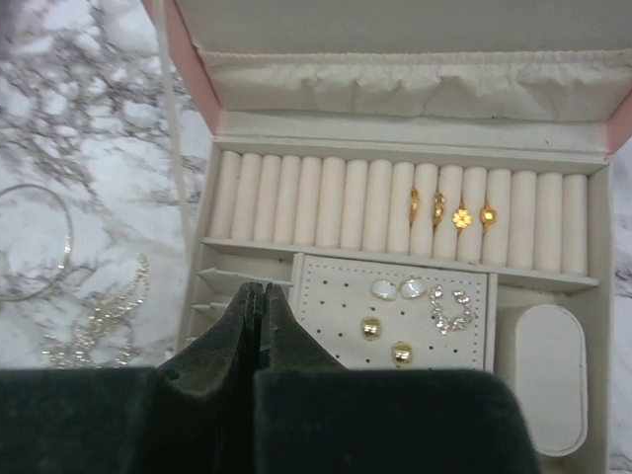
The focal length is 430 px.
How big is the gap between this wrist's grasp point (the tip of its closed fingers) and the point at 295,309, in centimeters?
10.0

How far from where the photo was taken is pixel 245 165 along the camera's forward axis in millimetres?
274

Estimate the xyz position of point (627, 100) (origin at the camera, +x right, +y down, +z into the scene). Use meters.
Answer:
(0.152, -0.067, 0.222)

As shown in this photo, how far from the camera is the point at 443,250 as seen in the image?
0.824 feet

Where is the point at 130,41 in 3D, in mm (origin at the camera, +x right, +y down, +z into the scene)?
(-174, -184, 389)

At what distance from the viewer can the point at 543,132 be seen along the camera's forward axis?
9.61 inches

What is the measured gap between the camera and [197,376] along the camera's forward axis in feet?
0.23

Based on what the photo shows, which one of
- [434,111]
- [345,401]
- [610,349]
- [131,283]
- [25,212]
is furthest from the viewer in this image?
[25,212]

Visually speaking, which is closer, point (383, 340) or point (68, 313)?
point (383, 340)

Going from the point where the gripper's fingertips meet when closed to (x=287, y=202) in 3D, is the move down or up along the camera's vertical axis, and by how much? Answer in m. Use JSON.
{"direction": "up", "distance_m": 0.041}

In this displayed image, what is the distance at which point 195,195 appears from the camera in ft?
1.15

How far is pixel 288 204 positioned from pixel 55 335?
9.40 inches

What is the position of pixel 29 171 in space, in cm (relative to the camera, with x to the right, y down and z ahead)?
(-26.8, -6.1, 37.6)

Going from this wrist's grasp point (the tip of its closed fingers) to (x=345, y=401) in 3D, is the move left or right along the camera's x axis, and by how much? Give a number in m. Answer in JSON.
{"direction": "right", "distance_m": 0.020}

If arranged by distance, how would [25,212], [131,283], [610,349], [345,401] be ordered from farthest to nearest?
[25,212] → [131,283] → [610,349] → [345,401]

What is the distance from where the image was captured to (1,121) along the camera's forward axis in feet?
1.28

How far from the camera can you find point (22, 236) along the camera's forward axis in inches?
14.32

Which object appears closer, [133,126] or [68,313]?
[68,313]

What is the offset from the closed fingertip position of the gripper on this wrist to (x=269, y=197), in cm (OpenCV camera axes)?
(-1.2, -4.4, 12.2)

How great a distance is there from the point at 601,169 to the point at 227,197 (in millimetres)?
210

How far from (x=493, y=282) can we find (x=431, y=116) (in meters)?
0.10

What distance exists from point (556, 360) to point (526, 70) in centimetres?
14.1

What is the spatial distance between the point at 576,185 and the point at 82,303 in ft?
1.20

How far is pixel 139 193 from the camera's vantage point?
1.173 ft

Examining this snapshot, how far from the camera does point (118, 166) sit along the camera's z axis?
0.36 metres

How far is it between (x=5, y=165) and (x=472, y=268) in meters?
0.41
